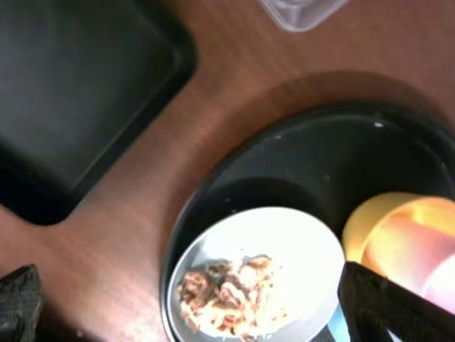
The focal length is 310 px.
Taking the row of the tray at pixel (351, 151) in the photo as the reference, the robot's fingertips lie below it.
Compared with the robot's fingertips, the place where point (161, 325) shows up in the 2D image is lower.
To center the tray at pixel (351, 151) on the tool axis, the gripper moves 156mm to the right and 43mm down.
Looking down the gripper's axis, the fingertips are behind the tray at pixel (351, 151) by 211mm.
